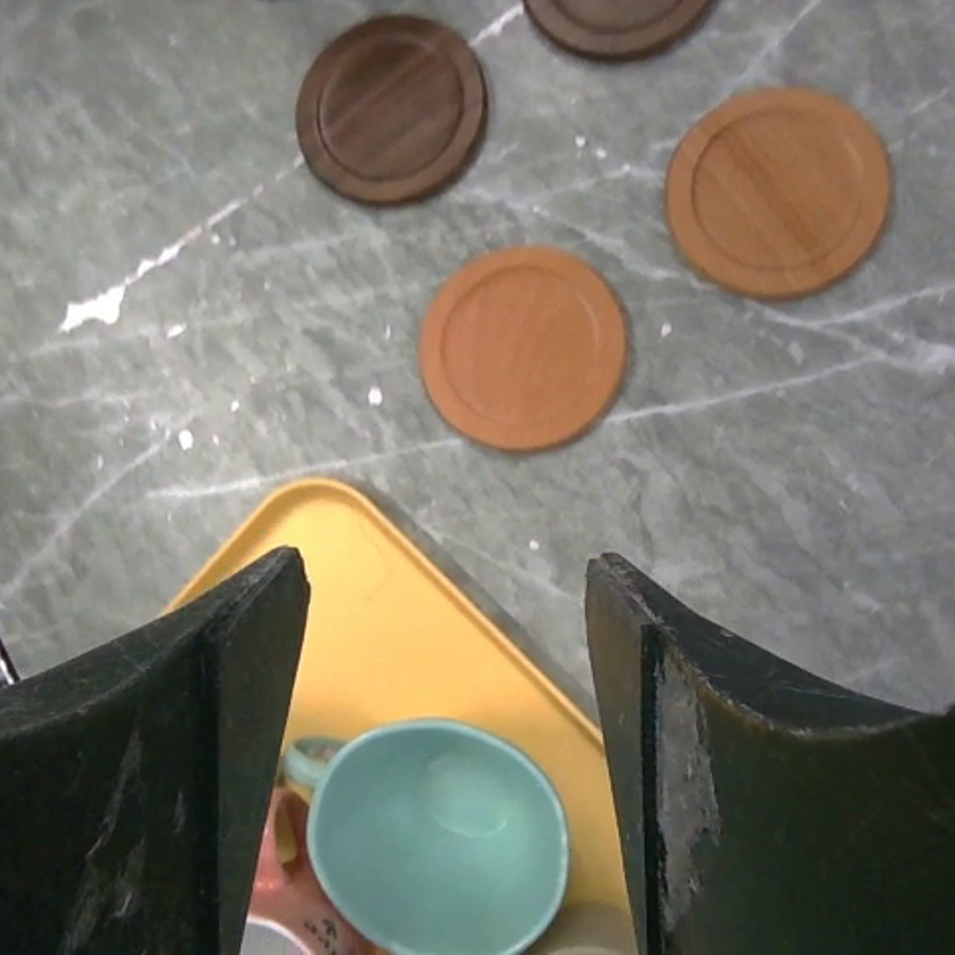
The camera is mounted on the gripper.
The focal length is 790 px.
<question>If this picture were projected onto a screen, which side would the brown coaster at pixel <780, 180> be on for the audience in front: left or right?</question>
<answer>right</answer>
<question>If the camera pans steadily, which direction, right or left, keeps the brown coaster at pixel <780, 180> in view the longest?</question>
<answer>right</answer>
